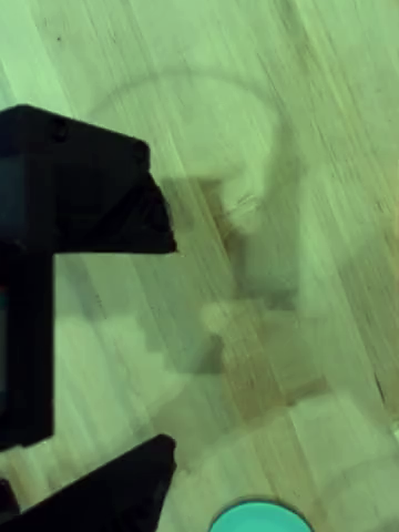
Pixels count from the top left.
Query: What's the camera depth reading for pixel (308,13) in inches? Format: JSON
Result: {"answer_in": 13.9}
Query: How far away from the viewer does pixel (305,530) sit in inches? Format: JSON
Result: {"answer_in": 16.3}
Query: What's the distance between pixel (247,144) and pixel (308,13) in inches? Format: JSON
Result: {"answer_in": 4.9}
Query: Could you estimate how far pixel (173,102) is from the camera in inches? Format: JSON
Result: {"answer_in": 14.7}
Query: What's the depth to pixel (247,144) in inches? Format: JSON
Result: {"answer_in": 14.7}
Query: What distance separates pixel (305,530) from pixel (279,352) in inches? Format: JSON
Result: {"answer_in": 7.3}
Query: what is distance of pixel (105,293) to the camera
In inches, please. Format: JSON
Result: {"answer_in": 16.0}
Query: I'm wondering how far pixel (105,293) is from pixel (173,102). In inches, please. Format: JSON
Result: {"answer_in": 7.7}
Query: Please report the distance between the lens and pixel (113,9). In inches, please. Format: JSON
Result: {"answer_in": 14.5}
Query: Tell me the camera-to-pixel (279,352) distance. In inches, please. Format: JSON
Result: {"answer_in": 15.7}
